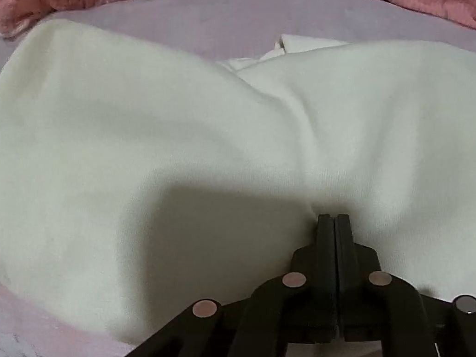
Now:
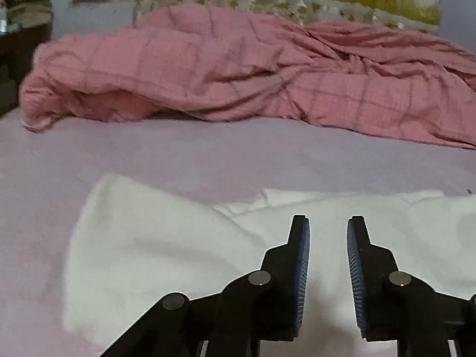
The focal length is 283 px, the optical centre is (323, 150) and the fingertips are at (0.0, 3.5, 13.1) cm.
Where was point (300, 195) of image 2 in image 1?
[331, 42]
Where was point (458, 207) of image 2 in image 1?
out of view
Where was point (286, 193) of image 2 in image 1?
[312, 40]
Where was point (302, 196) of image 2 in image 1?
[335, 42]
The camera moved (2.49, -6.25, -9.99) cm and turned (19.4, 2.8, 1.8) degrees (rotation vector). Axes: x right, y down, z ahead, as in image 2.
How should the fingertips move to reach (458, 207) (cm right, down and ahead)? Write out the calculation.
Match in image 1: out of view, so can't triangulate
Depth by eye: about 31.6 cm
Right of the camera: about 16.6 cm
Down from the camera: about 7.1 cm
Offset = (right, down, depth) - fingertips = (16.6, 7.1, 31.6) - (0.0, 3.5, 13.1) = (16.6, 3.6, 18.5) cm
Would closing now pinch that exact spot? no
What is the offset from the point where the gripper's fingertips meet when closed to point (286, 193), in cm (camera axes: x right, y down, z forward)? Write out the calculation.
Match in image 1: (312, 40)
Lens distortion: too large to triangulate
Depth by eye: about 31.9 cm
Right of the camera = (x - centre x) * depth / focal length = (286 - 323) * 31.9 / 283 = -4.2 cm
Down from the camera = (y - centre y) * depth / focal length = (193 - 150) * 31.9 / 283 = 4.8 cm
Offset = (right, down, depth) - fingertips = (-4.2, 4.8, 31.9) - (0.0, 3.5, 13.1) = (-4.2, 1.3, 18.8) cm
Would closing now pinch that exact spot? no
